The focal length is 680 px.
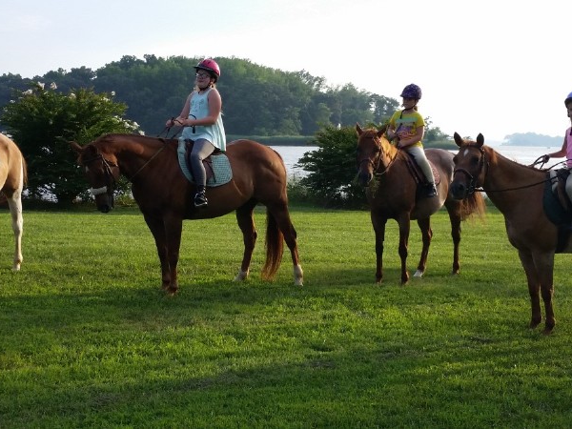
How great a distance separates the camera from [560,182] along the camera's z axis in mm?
7301

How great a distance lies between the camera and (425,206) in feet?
34.4

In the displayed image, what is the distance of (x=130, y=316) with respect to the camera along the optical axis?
7675 millimetres

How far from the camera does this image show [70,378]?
5.54 meters

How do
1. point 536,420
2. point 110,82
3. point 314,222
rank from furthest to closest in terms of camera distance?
point 110,82 → point 314,222 → point 536,420

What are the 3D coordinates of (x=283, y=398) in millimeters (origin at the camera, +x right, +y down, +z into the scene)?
(-19, 1403, 5162)

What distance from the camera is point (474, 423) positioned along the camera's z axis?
4750 mm

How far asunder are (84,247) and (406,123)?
6.09 meters

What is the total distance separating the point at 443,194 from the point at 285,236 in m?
2.85

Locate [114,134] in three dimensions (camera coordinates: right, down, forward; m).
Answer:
(-2.17, -1.01, 8.55)

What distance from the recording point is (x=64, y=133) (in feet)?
67.6

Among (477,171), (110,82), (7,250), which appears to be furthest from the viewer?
(110,82)

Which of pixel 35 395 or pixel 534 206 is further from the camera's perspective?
pixel 534 206

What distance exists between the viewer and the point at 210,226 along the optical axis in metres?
17.0

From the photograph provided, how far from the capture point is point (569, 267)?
11.8m

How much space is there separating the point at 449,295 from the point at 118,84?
66.0 metres

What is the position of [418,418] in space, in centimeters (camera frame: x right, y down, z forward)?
(93, 145, 483)

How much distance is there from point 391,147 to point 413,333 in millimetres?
3441

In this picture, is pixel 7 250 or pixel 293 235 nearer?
pixel 293 235

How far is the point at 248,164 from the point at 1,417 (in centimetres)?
544

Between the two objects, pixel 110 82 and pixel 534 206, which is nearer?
pixel 534 206

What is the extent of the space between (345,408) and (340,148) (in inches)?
803

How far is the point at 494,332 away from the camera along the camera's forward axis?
737 centimetres
